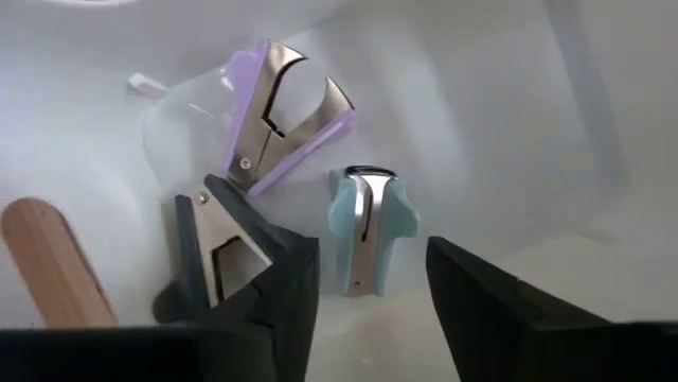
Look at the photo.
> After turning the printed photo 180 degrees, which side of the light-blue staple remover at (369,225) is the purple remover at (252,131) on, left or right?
right
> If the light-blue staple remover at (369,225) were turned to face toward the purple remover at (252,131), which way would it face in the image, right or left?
left
